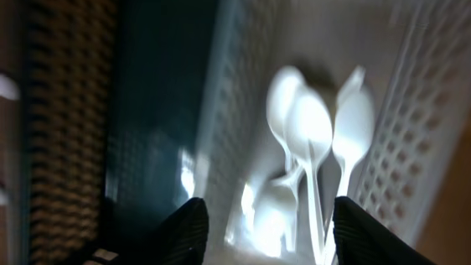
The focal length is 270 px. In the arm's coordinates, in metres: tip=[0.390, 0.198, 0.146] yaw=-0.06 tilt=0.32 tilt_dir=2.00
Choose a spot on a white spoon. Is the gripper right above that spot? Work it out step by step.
White spoon: at (287, 81)
Going straight down, the gripper lands at: (291, 139)
Offset right in the image ≈ -0.004 m
Offset up in the image ≈ 0.047 m
Image right, in the arm's axes = (cos(yaw), sin(yaw)) = (cos(-0.06), sin(-0.06)) = (0.998, -0.060)
Image up, in the arm's axes = (-sin(yaw), cos(yaw)) = (0.060, 0.998)
Move = offset right × image right + offset up × image up = -0.004 × (0.998, -0.060) + 0.047 × (0.060, 0.998) = (-0.001, 0.047) m
Target = tip + move = (0.390, 0.198) + (-0.001, 0.047) = (0.389, 0.245) m
Distance to move = √((-0.001)² + 0.047²) = 0.047 m
Lined up (within 0.02 m)? 0.047 ≥ 0.02, so no
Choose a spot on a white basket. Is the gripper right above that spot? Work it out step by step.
White basket: at (442, 7)
Going straight down, the gripper lands at: (291, 139)
Offset right in the image ≈ 0.113 m
Offset up in the image ≈ 0.105 m
Image right, in the arm's axes = (cos(yaw), sin(yaw)) = (cos(-0.06), sin(-0.06)) = (0.998, -0.060)
Image up, in the arm's axes = (-sin(yaw), cos(yaw)) = (0.060, 0.998)
Move = offset right × image right + offset up × image up = 0.113 × (0.998, -0.060) + 0.105 × (0.060, 0.998) = (0.119, 0.098) m
Target = tip + move = (0.390, 0.198) + (0.119, 0.098) = (0.509, 0.296) m
Distance to move = √(0.119² + 0.098²) = 0.154 m
Lined up (within 0.02 m)? 0.154 ≥ 0.02, so no
